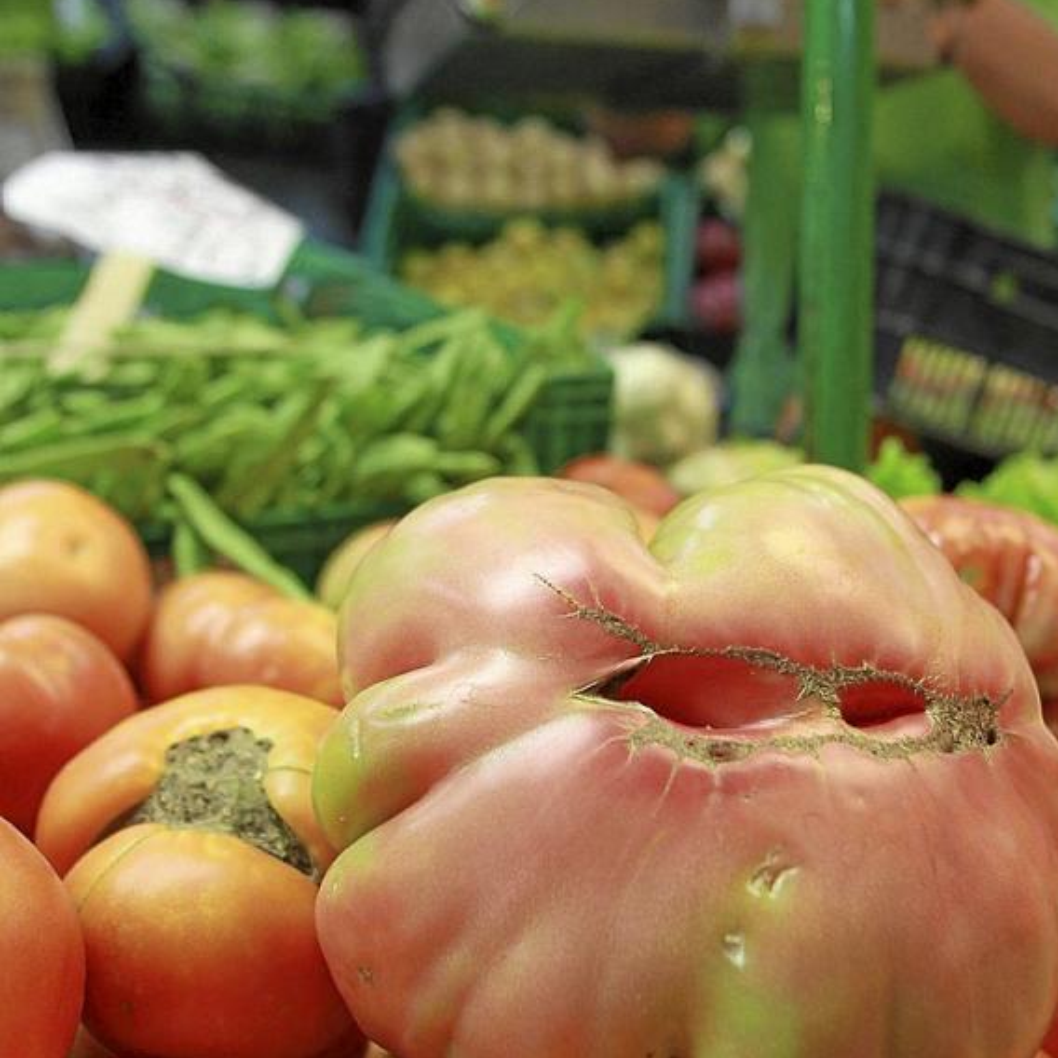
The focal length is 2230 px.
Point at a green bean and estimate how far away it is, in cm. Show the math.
Position in the image: (231, 539)
Edge pixels: (168, 481), (308, 600)
Size in pixels = √((308 − 168)² + (600 − 481)²) = 184 px
Real size ≈ 5.7 cm
Depth = focal length × real size ÷ size in pixels = 2230 × 5.7 ÷ 184 = 69.1 cm
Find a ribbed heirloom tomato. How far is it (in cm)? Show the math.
Position in the image: (695, 829)
Edge pixels: (343, 628), (1042, 1030)
Size in pixels = √((1042 − 343)² + (1030 − 628)²) = 806 px
Real size ≈ 14.1 cm
Depth = focal length × real size ÷ size in pixels = 2230 × 14.1 ÷ 806 = 39.0 cm
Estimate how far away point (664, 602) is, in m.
0.403
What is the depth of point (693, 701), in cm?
40.4
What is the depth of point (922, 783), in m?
0.390
